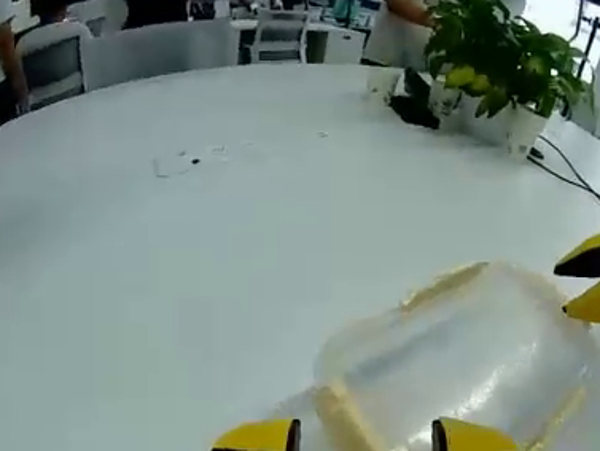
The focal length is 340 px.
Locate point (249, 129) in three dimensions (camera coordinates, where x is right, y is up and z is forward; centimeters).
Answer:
(-8.5, 15.2, 52.2)

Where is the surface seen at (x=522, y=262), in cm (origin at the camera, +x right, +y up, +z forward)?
(25.3, -3.7, 32.3)

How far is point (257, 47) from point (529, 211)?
3011 mm

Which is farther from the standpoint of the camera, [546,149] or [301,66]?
[301,66]

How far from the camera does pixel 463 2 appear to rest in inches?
20.65

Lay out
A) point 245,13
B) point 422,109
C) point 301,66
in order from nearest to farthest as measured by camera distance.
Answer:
point 422,109
point 301,66
point 245,13

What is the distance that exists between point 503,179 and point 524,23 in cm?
34.7

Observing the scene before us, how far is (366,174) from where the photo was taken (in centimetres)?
43.6

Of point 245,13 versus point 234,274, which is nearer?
point 234,274

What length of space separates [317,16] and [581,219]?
438.2 centimetres

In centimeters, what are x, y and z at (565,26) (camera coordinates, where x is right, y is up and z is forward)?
(383.1, 336.0, 333.8)

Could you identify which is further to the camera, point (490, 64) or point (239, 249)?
point (490, 64)

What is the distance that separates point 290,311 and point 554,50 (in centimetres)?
64.3

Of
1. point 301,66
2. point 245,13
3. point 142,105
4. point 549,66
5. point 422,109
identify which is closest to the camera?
point 549,66

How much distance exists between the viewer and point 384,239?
330mm

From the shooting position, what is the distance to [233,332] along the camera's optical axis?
23.3cm

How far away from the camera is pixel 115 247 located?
0.293 metres

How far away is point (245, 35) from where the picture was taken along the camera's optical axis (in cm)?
284.7

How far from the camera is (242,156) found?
0.447 m

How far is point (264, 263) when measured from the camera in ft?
0.956

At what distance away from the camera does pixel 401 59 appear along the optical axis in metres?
1.302

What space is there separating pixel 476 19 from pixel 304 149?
0.439 m

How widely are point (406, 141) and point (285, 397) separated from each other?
480 mm
